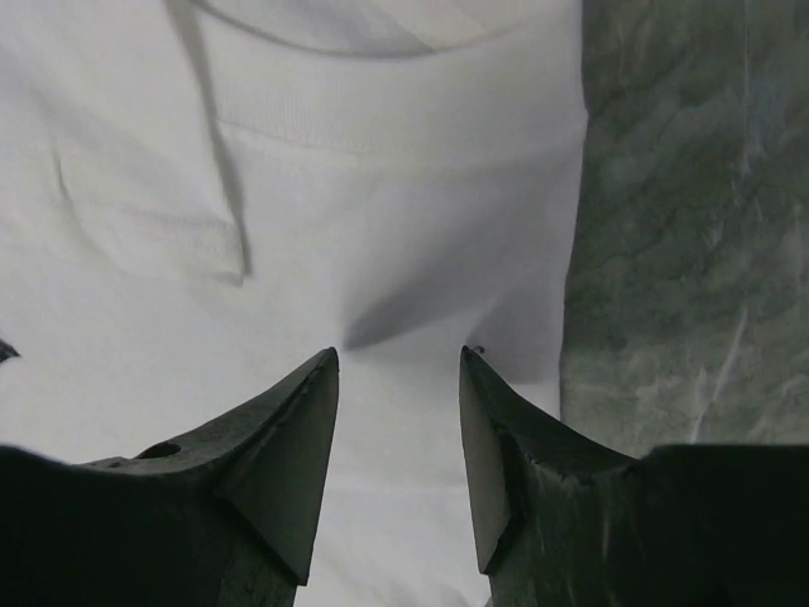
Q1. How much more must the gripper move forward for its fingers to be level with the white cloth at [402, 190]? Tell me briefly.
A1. 24 mm more.

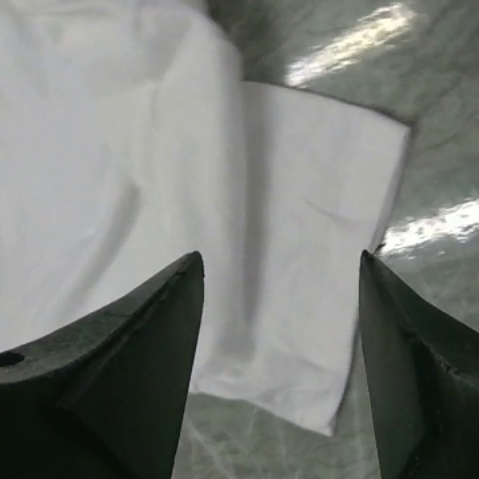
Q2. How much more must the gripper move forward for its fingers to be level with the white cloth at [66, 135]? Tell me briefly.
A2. 152 mm more.

